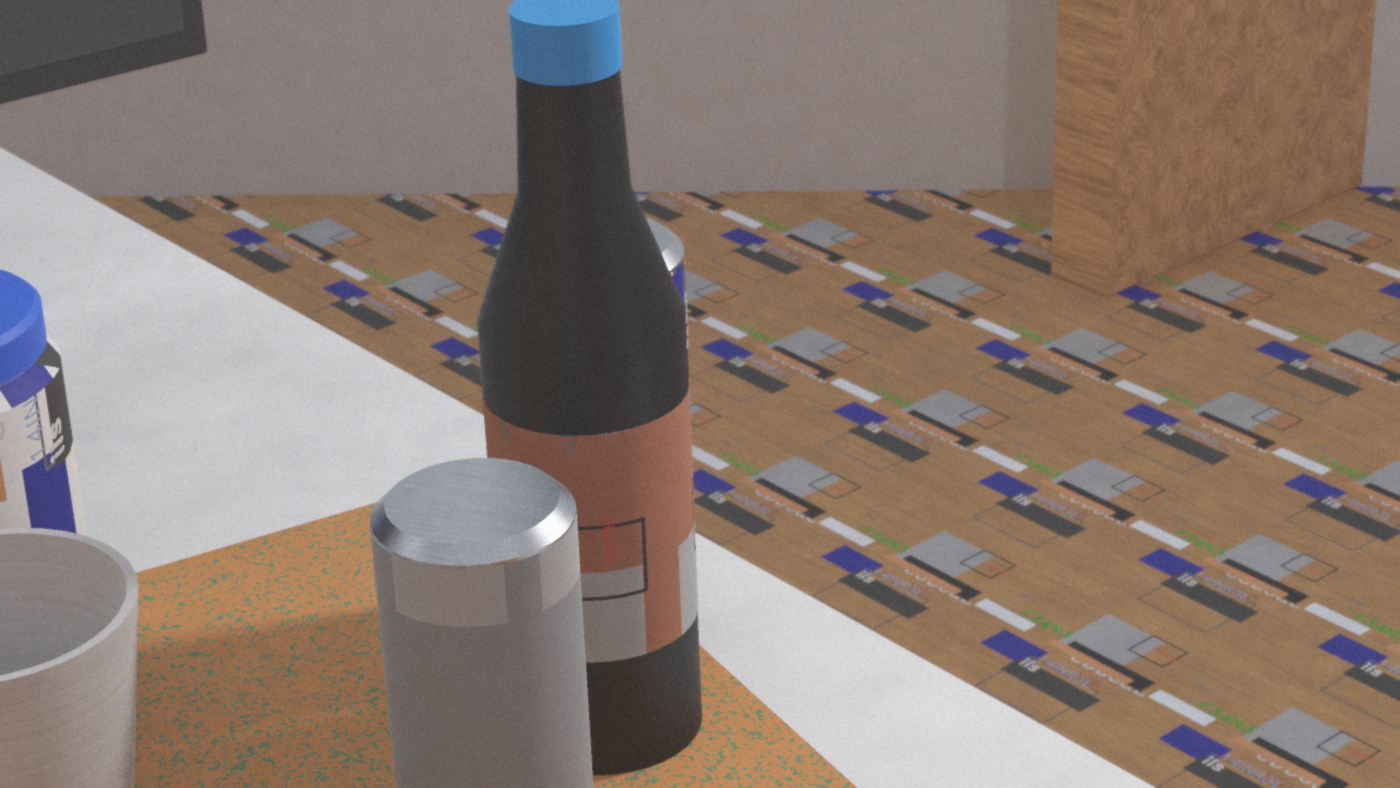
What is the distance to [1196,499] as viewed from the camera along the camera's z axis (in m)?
2.892

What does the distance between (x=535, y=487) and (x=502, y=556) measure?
0.030m

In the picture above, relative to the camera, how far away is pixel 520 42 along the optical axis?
2.558 feet

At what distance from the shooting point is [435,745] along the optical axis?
0.747 meters

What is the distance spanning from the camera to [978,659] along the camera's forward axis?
2.642 metres

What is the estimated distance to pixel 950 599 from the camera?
2737mm

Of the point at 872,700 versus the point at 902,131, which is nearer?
the point at 872,700

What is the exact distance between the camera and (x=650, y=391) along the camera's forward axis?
32.00 inches

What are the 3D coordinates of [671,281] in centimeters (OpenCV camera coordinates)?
(-0.8, -3.2, 82.1)

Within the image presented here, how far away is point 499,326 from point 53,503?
0.145 m

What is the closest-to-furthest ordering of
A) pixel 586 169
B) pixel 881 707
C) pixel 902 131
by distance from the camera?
pixel 586 169 → pixel 881 707 → pixel 902 131

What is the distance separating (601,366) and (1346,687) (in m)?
1.898

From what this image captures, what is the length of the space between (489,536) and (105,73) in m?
0.485

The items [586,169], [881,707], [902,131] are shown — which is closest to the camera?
[586,169]

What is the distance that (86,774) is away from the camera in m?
0.783

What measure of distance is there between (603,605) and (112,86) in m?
2.897

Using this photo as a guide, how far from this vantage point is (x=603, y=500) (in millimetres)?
821

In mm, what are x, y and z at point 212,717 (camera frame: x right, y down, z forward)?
(-152, 101, 899)

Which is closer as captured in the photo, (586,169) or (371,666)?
(586,169)

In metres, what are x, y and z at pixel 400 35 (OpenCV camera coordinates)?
(-0.369, -0.441, 3.558)

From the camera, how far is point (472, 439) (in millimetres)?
1059

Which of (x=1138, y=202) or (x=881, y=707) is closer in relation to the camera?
(x=881, y=707)

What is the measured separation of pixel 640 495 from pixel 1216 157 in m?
2.626
